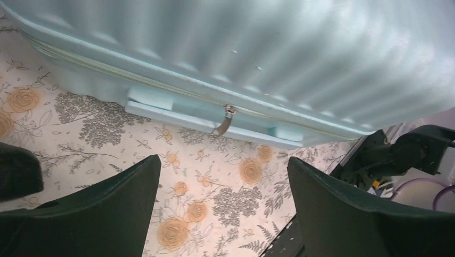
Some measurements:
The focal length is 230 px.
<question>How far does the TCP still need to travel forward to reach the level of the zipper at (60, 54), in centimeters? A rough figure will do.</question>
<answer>8 centimeters</answer>
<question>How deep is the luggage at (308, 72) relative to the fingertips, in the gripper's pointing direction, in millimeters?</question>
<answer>69 millimeters</answer>
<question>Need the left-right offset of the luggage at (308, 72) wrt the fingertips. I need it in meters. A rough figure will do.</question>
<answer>Right 0.06 meters</answer>
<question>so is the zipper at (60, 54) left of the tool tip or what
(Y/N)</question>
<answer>Y</answer>
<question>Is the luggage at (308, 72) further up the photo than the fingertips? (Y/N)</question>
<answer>Y</answer>
